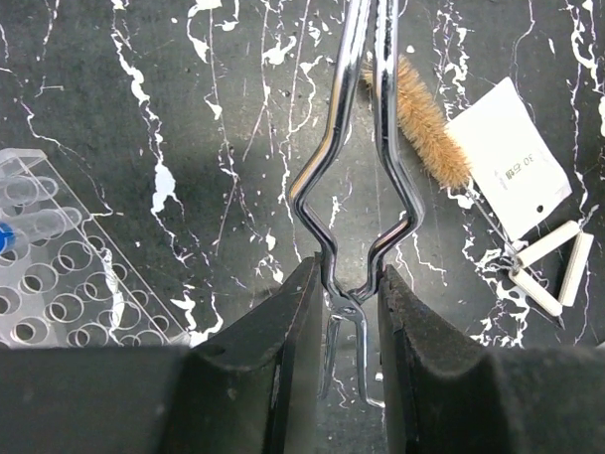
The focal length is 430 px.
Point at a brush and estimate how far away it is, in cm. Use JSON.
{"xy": [421, 118], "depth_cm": 25.3}
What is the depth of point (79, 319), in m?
0.240
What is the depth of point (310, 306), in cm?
11.0
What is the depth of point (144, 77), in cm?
23.2
